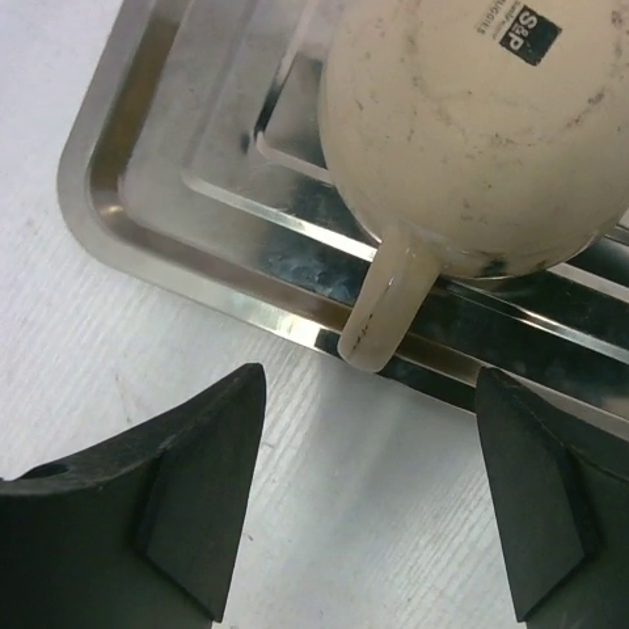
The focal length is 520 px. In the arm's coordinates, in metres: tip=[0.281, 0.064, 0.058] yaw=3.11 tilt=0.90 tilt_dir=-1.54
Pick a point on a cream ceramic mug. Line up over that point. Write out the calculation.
Cream ceramic mug: pixel (493, 130)
Spot straight below the gripper: (373, 374)
Offset right in the picture ~ 0.030 m
Offset up in the picture ~ 0.060 m
Picture right, in the arm's axes = (cos(yaw), sin(yaw)) = (cos(3.11), sin(3.11)) = (-1.000, 0.032)
Picture up, in the arm's axes = (-sin(yaw), cos(yaw)) = (-0.032, -1.000)
Move = offset right * picture right + offset up * picture up = 0.030 * (-1.000, 0.032) + 0.060 * (-0.032, -1.000) = (-0.032, -0.059) m
Target = tip + move = (0.281, 0.064) + (-0.032, -0.059) = (0.249, 0.005) m
Length of the move = sqrt((-0.032)**2 + (-0.059)**2) = 0.067 m
Already lined up (within 0.02 m)? 0.067 >= 0.02, so no
